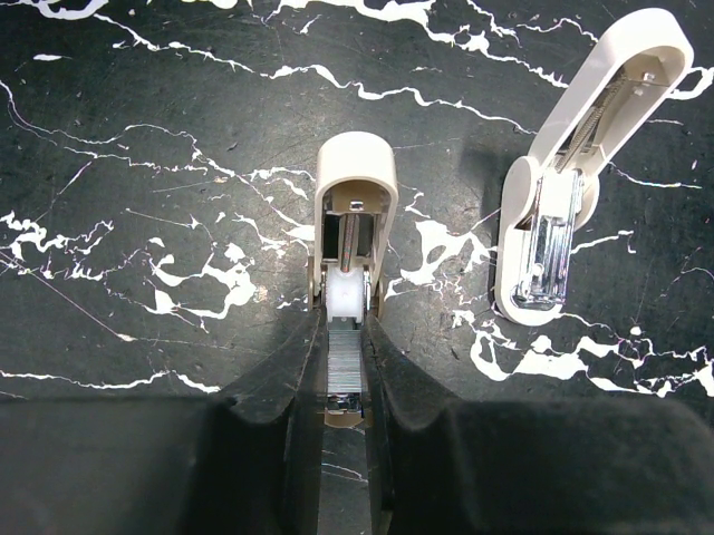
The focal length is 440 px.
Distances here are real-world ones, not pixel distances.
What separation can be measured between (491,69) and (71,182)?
179 millimetres

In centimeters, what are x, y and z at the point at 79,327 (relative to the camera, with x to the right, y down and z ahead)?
(-10.5, 2.2, 16.9)

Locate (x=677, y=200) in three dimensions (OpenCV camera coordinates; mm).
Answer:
(146, -31, 192)

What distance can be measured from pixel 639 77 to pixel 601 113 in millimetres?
17

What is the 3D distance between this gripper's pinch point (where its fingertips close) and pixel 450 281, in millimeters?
56

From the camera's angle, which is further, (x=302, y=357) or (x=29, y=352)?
(x=29, y=352)

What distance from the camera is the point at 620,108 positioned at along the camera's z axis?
13.8 cm

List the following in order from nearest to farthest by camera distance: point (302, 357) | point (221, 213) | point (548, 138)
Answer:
point (302, 357), point (548, 138), point (221, 213)

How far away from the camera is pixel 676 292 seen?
0.623ft

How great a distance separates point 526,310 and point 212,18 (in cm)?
17.5

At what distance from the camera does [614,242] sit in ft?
0.62

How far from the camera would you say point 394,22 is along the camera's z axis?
0.604 feet

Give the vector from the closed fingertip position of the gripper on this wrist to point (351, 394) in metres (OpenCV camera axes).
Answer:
(0.003, 0.026, 0.008)

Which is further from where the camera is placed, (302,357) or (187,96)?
(187,96)

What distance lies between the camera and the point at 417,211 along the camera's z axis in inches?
7.15

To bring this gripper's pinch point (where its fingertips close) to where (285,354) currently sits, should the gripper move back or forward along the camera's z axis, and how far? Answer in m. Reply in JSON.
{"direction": "back", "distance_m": 0.045}

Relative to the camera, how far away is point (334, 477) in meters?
0.17

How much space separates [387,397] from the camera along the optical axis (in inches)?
3.07

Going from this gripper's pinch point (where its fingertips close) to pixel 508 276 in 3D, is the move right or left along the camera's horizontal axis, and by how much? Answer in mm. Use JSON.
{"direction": "right", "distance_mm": 66}

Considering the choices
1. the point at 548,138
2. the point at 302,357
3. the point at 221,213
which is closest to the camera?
the point at 302,357

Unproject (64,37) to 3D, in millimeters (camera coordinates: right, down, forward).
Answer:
(-114, -93, 173)

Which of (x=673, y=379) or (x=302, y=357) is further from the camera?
(x=673, y=379)

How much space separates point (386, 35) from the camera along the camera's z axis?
0.18 metres

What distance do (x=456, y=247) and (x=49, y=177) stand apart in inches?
6.51

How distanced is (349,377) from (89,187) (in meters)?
0.13

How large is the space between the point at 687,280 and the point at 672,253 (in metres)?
0.01

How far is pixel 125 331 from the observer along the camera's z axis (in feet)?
0.56
